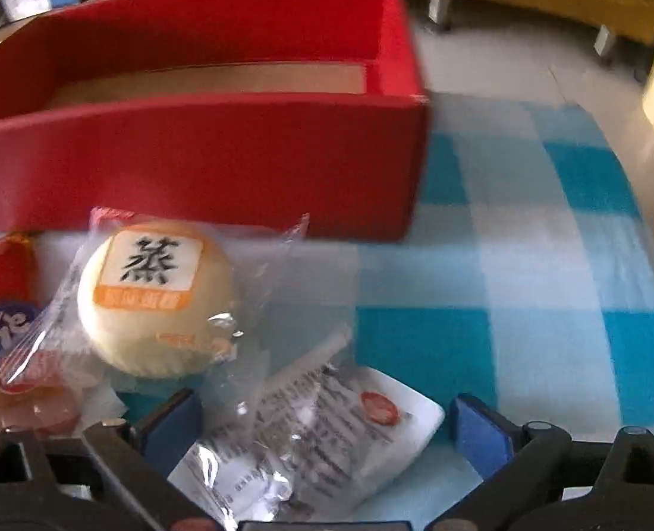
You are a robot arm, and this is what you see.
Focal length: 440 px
The red box at 178,163 has a depth from the camera of 16.2 centimeters.
The distance from the camera to the small crinkled white packet at 314,454 is 13.0 centimeters.
From where the picture was taken, the blue checked cloth at 558,299 is about 17.5 centimeters away.
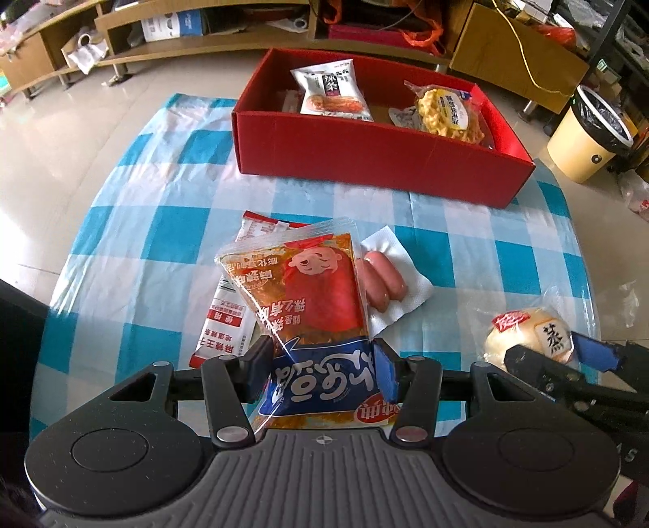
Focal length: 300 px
The white snack packet at 331,91 has a depth from the camera of 25.2 centimeters.
The distance from the camera to the point at 374,103 is 35.1 centimeters.
From where the picture was taken, the red box at 381,154 is about 24.2 centimeters away.
